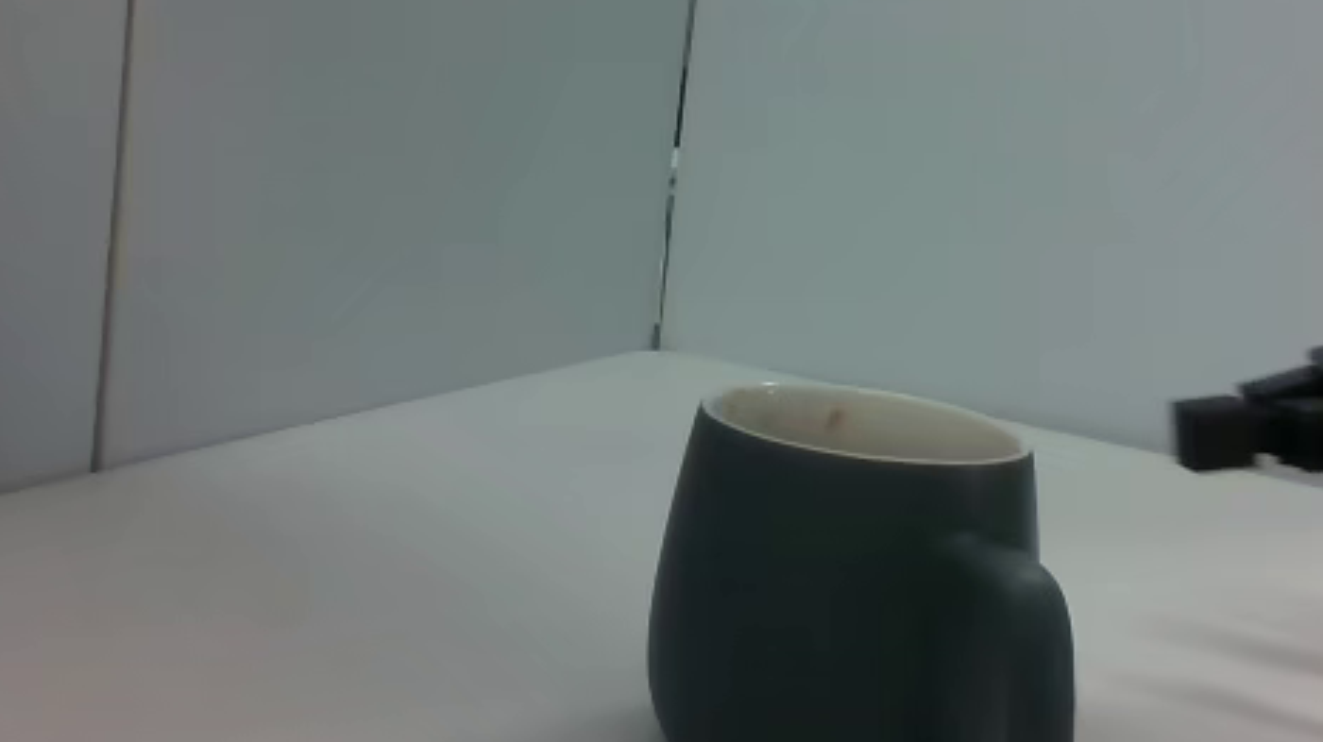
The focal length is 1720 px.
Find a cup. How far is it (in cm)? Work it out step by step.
Position in the image: (859, 624)
Edges: (653, 608), (1066, 608)
Apparent size = 1066 - 653 = 413 px
Real size ≈ 10.0 cm
Distance = focal length * real size / apparent size = 1720 * 10.0 / 413 = 41.6 cm
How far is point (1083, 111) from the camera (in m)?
0.844
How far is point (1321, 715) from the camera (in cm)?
50.0
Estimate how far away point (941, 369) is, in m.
0.890
